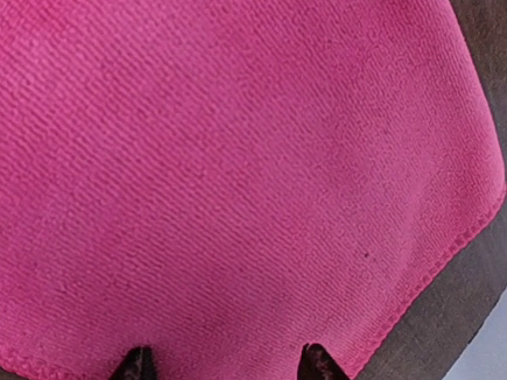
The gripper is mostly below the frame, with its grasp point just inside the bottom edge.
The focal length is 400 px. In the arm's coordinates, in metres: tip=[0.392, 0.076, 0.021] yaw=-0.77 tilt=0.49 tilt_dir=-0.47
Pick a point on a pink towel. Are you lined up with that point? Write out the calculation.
Pink towel: at (173, 113)
Spot straight below the gripper: (216, 349)
Gap right in the picture ≈ -0.008 m
Gap up in the picture ≈ 0.064 m
Picture right, in the arm's axes = (cos(yaw), sin(yaw)) = (cos(-0.77), sin(-0.77)) = (0.718, -0.696)
Picture up, in the arm's axes = (-sin(yaw), cos(yaw)) = (0.696, 0.718)
Move = gap right * picture right + gap up * picture up = -0.008 * (0.718, -0.696) + 0.064 * (0.696, 0.718) = (0.039, 0.052) m
New position = tip + move = (0.392, 0.076) + (0.039, 0.052) = (0.431, 0.128) m
Length of the move = sqrt(0.039^2 + 0.052^2) = 0.065 m
Lined up (within 0.02 m)? 0.065 >= 0.02, so no
